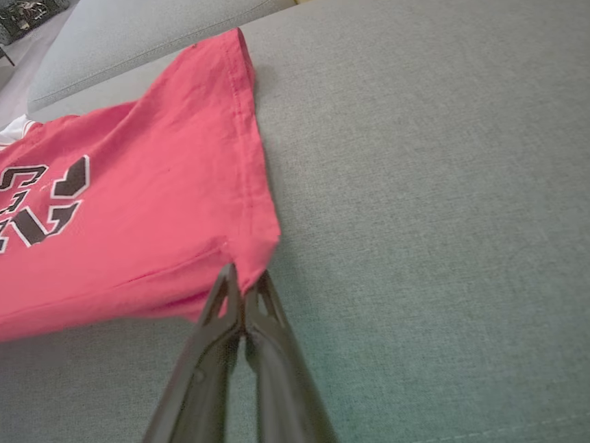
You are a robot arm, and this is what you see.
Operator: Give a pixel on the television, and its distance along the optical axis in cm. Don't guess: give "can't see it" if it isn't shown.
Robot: can't see it
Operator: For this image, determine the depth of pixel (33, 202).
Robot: 24.9 cm
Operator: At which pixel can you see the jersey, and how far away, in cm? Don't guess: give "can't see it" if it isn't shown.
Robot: (109, 219), 21.7 cm
